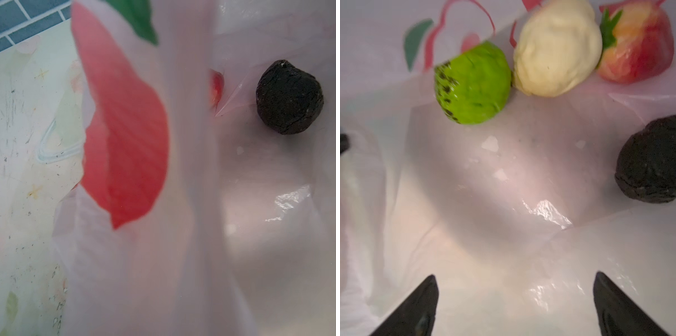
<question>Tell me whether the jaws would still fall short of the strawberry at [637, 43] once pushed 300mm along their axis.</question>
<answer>No</answer>
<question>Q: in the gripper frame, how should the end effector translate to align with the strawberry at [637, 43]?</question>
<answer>Right: 104mm, up: 107mm</answer>
